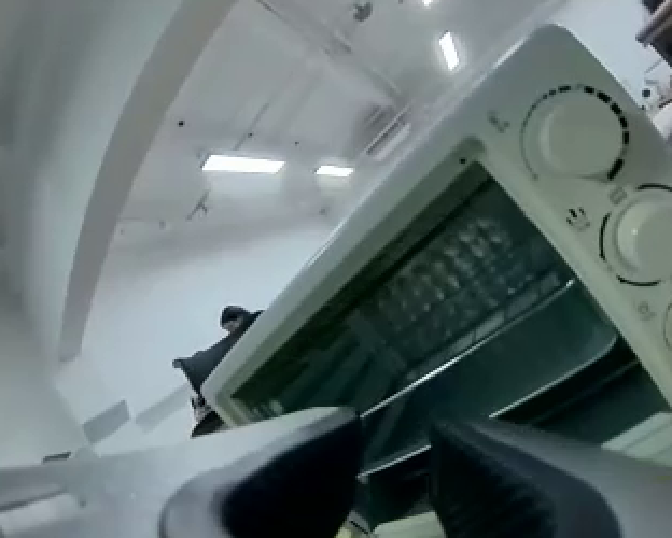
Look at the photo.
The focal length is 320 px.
Input: I'm trying to figure out if the knobs seen at <655, 231> or the rack seen at <464, 334> is closer to the camera. Which?
Output: The knobs.
Input: How far are the rack seen at <464, 334> and the surface at <158, 255> from each other?
Output: About 12.9 ft.
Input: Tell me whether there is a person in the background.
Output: Yes, partly hidden behind the appliance.
Input: does the surface at <347, 11> sit further than 7 ft away from the lens
Return a boolean.
Output: True
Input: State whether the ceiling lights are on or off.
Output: The ceiling lights are on.
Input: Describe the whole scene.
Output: A white toaster oven with a glass front and round dials fills much of the tilted view, with two dark gripper fingertips in front of it. Behind it is a white room with a high ceiling, and a person in dark clothing is partly visible in the background.
